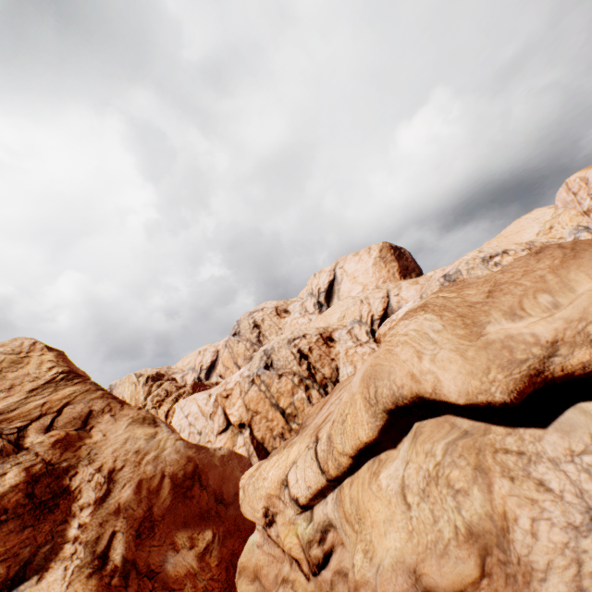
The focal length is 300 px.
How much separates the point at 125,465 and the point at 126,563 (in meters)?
5.08

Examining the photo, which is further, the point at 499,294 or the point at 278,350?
the point at 278,350

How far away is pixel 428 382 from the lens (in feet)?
27.7

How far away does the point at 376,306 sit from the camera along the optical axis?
4875cm

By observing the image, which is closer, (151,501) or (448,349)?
(448,349)

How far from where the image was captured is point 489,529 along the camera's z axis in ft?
22.2

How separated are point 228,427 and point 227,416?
1.71 m

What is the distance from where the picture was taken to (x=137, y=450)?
67.1 ft

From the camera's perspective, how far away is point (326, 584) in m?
10.9

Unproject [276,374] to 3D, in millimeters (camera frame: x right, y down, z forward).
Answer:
(-2893, 11371, 43062)

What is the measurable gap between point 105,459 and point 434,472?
21.1 metres

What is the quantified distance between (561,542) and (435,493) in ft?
8.40

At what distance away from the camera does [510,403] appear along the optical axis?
22.7ft

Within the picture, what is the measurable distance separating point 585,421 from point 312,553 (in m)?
10.1

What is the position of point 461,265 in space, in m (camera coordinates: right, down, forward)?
(22.64, -4.25, 40.59)

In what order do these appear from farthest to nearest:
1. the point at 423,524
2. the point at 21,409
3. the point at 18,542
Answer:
the point at 21,409
the point at 18,542
the point at 423,524

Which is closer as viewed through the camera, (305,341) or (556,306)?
(556,306)

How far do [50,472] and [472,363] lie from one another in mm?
23762

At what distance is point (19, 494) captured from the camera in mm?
16406

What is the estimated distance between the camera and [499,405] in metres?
7.09

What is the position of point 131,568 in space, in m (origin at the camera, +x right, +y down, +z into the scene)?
(-9.10, 15.10, 16.41)

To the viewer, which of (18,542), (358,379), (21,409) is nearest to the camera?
(358,379)

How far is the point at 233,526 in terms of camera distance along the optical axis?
20047mm
